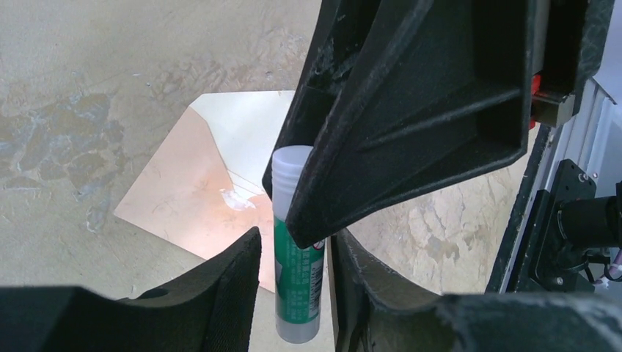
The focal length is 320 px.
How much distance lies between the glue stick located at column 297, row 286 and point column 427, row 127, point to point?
0.069m or so.

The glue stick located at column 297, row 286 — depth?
About 0.111m.

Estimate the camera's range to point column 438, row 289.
That's 0.346m.

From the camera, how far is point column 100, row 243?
The camera is 0.241m from point column 100, row 243.

